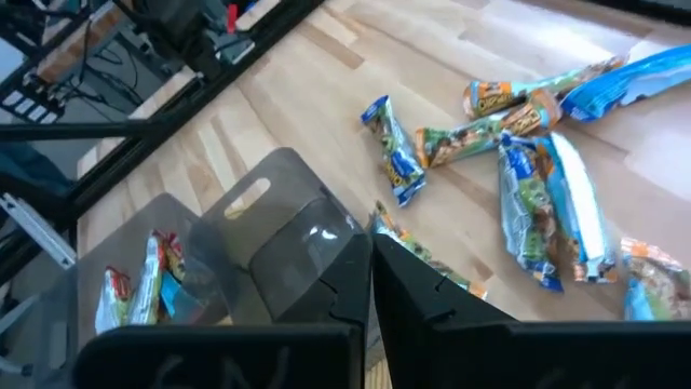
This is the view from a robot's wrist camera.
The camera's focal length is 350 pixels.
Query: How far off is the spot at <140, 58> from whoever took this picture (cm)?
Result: About 213.9 cm.
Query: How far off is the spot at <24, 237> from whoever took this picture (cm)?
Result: About 64.6 cm.
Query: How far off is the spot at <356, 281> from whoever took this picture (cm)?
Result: About 7.3 cm.
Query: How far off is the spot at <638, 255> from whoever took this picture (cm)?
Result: About 23.0 cm.
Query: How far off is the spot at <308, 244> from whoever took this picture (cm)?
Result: About 36.6 cm.
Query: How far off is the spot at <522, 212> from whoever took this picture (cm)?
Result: About 27.5 cm.
